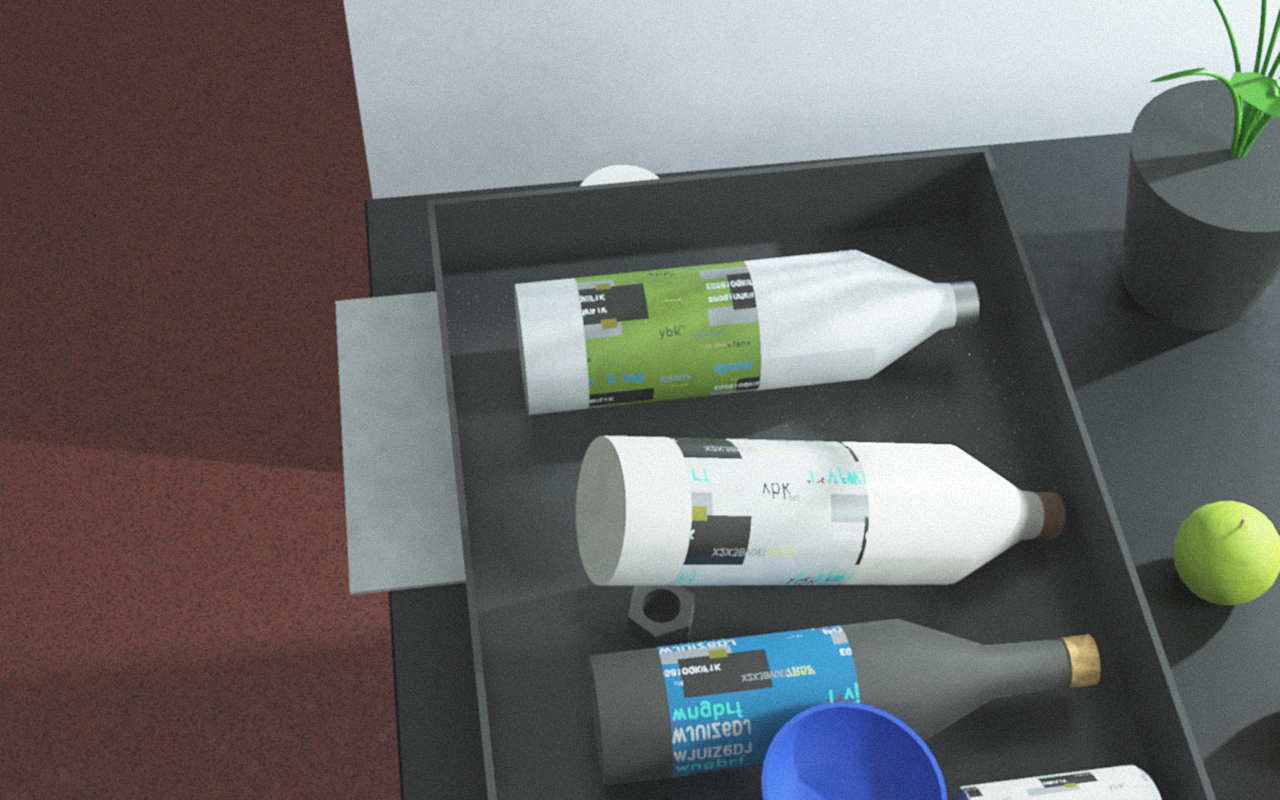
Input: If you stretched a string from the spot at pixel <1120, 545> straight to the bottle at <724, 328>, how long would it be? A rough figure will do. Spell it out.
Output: One foot.
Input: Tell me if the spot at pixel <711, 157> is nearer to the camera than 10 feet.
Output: Yep.
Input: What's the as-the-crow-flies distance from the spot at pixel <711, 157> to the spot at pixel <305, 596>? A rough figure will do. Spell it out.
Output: Two feet.
